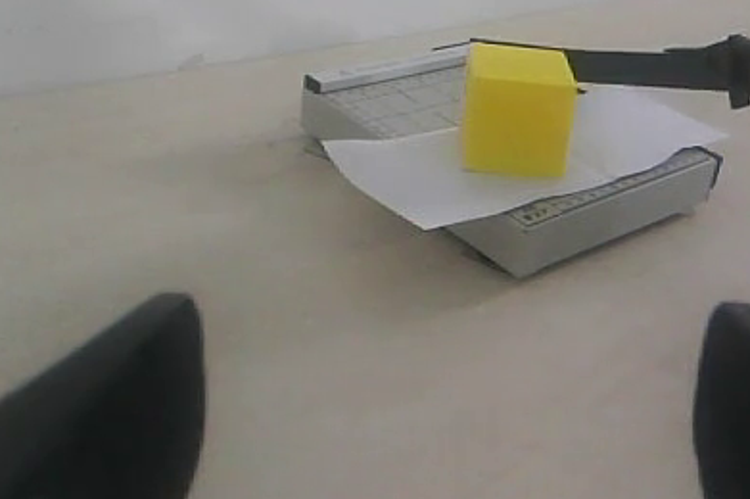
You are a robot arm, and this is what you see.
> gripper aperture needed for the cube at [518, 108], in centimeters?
Somewhere near 6 cm.
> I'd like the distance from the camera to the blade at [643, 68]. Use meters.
Roughly 0.62 m from the viewpoint.
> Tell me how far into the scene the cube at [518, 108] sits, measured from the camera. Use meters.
0.54 m or so.
